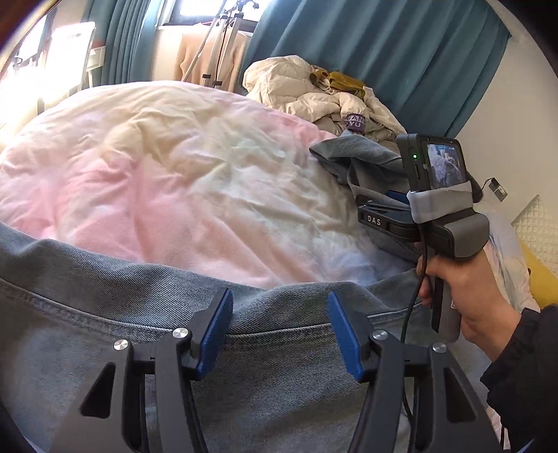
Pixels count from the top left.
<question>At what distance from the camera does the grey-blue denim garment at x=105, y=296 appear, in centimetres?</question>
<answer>That's 9.3 cm.</answer>
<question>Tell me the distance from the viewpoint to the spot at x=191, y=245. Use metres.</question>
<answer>Roughly 0.168 m from the viewpoint.</answer>
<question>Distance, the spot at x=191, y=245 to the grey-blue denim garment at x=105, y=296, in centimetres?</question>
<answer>Somewhere around 8.7 cm.</answer>
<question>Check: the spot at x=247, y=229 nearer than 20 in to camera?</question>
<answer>Yes.</answer>
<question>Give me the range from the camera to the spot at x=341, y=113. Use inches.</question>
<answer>Close to 31.3 in.</answer>
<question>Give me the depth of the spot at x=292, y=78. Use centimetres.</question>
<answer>Somewhere near 77.0 cm.</answer>
